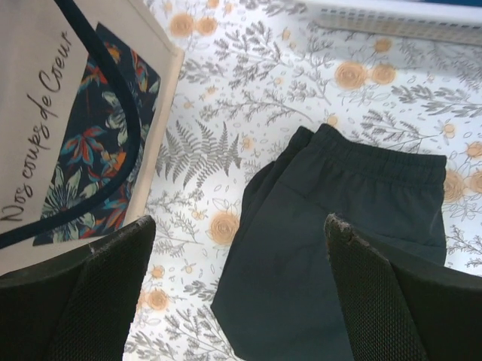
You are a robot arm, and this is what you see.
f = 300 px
how far ahead of the gripper tips is the canvas bag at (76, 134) along its axis
In centimetres, please. about 13.1 cm
What is the separation between the fingertips and the basket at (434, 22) (centimetres)? about 29.6 cm
Do we move right or left to line up with the canvas bag? left
